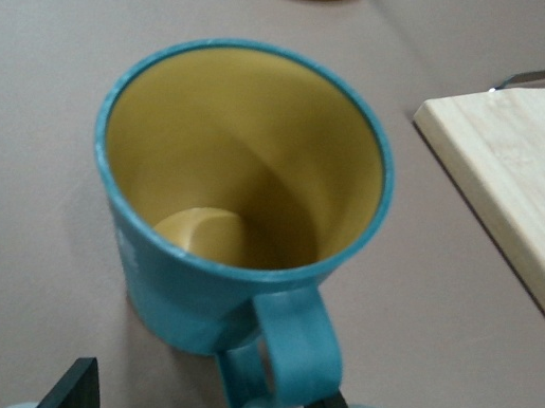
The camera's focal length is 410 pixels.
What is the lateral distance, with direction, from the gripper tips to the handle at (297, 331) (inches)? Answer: 1.1 in right or so.
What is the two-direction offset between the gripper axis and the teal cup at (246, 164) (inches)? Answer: The gripper should go 0.7 in right and 3.6 in up.
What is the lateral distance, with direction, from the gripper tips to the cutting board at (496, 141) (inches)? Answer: 6.9 in right or so.
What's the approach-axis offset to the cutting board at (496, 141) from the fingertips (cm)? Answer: 9.6 cm ahead.
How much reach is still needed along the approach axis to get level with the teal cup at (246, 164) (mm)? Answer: That'd be 20 mm.
